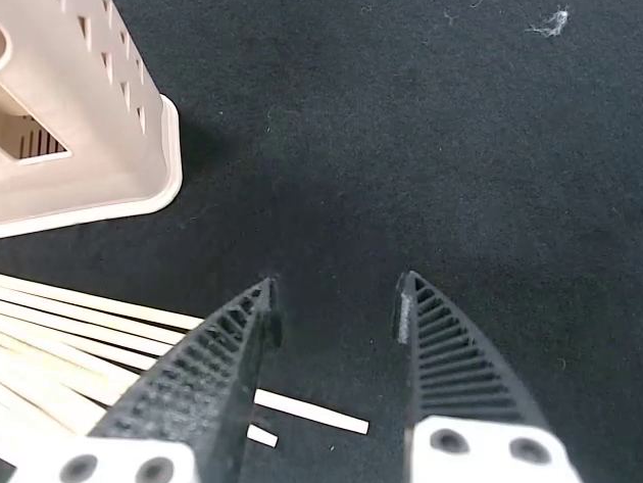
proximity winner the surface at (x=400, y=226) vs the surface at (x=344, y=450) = the surface at (x=344, y=450)
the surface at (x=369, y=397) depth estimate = 19.5cm
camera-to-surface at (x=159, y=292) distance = 21.5cm
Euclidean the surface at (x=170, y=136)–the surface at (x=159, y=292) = 8.1cm
